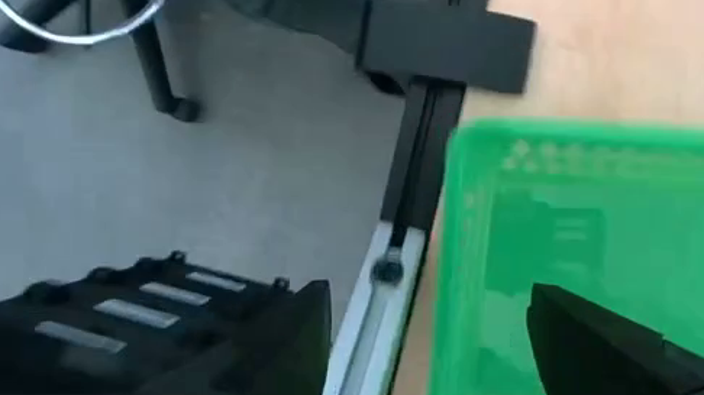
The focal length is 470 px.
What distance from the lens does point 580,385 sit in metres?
0.079

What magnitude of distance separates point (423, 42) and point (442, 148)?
0.112ft

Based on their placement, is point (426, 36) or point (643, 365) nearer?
point (643, 365)

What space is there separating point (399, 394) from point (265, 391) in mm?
118

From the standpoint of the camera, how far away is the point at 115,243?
86.3 centimetres

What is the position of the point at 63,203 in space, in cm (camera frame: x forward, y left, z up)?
(87.9, 51.3, -1.1)

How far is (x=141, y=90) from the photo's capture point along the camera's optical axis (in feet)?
2.746

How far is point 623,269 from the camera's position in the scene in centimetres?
14.8

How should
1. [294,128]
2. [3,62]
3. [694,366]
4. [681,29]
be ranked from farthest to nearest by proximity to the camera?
[3,62]
[294,128]
[681,29]
[694,366]

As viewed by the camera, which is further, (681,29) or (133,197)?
(133,197)

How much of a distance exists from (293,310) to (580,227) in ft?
0.352

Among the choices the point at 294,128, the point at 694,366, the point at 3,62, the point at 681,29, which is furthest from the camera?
the point at 3,62

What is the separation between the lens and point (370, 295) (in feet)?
0.479

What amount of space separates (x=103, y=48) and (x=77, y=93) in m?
0.091

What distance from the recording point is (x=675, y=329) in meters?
0.146

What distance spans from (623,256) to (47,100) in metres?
0.974

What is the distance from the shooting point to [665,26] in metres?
0.142

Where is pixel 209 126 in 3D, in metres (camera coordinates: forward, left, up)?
(0.813, 0.236, 0.118)

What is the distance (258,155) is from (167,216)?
198 mm

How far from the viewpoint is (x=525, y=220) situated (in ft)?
0.502

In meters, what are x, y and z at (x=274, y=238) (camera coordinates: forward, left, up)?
(0.800, 0.128, -0.069)

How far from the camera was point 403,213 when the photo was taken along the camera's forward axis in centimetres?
16.1

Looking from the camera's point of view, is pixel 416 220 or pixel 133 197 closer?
pixel 416 220
